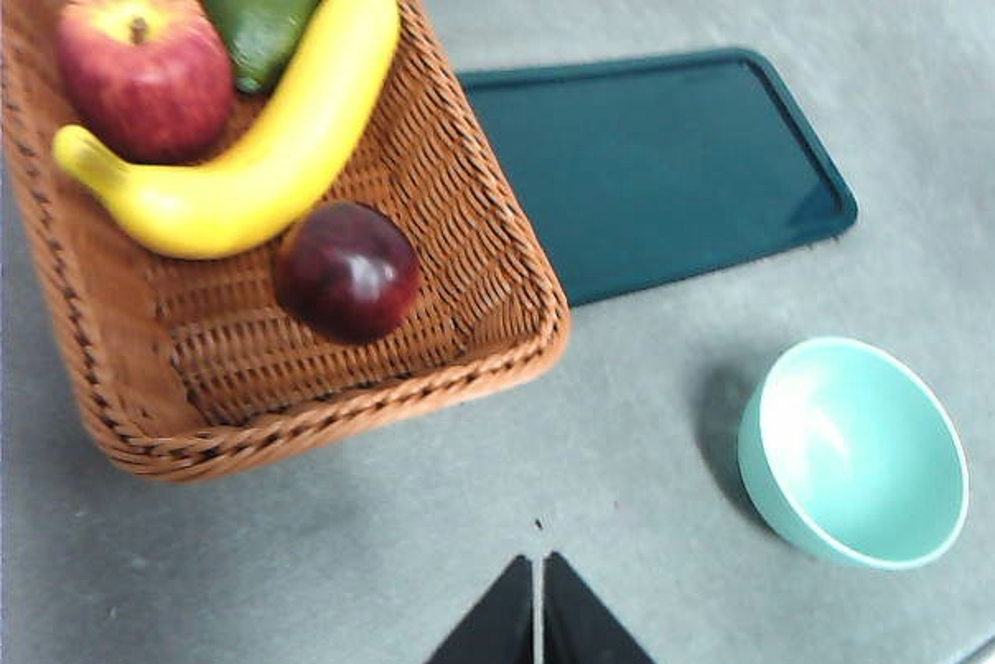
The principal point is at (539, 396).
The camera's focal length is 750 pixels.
Taking the point where the gripper's fingers meet when closed as the origin, give the x, y, z location of the banana in centimetres along the camera axes, x right, y down, z forward.
-13.4, -10.9, 19.0
